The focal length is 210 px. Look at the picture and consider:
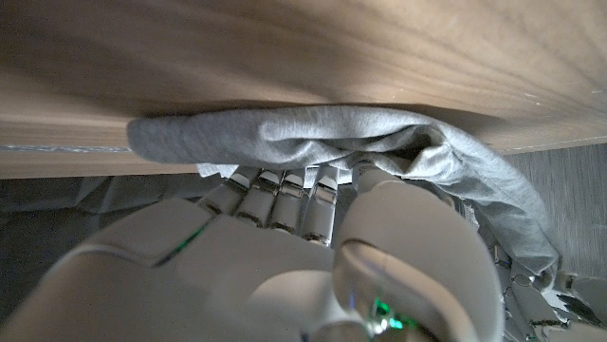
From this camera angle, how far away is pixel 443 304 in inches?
1.78

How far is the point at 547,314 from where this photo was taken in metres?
0.236

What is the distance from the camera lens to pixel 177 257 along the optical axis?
0.198 ft
